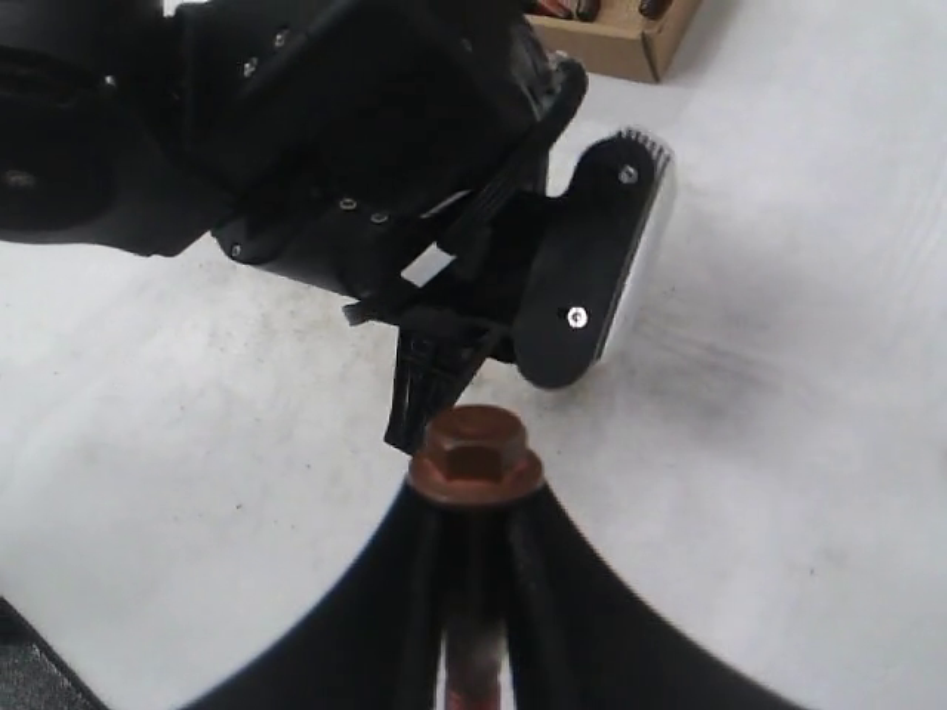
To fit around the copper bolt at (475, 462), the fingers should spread 0.7 inches.
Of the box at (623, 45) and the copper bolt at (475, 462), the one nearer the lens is the copper bolt.
